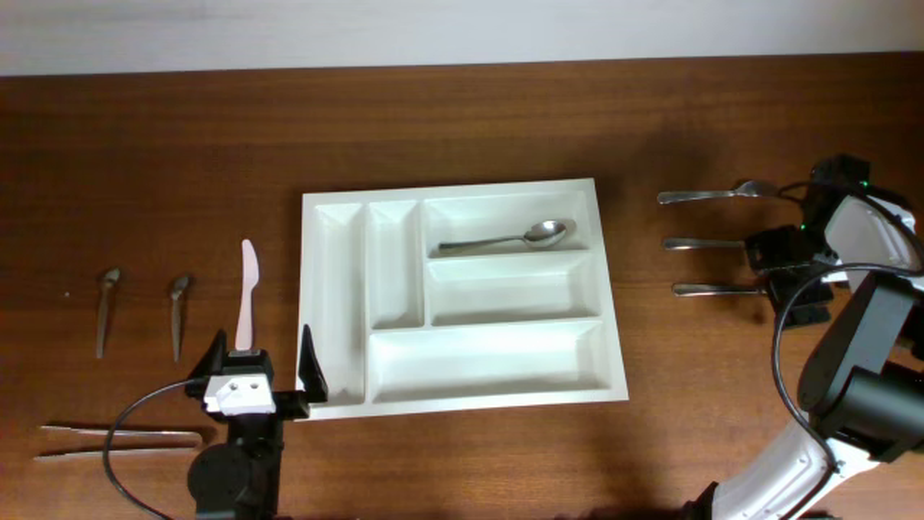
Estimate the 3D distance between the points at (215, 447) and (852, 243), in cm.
62.6
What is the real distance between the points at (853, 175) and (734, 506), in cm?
39.8
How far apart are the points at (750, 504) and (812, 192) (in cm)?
33.7
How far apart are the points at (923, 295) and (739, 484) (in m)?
0.26
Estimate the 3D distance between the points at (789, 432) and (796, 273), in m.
0.27
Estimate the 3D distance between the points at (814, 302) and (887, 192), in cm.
18.7
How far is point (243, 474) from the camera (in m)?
0.59
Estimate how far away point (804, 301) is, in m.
0.82
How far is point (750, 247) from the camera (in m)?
0.89
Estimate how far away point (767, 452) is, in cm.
62.9
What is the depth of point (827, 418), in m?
0.52
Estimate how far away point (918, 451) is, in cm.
50.9
